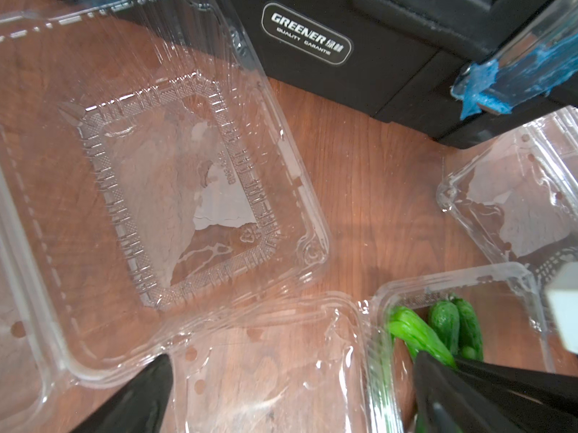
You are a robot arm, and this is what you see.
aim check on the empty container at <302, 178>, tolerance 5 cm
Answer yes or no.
yes
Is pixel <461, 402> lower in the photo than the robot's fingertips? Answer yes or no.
Yes.
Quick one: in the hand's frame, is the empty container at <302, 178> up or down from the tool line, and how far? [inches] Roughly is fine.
1 in up.
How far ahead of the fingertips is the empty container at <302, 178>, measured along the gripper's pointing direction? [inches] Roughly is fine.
Approx. 5 in.
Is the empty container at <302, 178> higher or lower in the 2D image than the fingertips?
Higher.
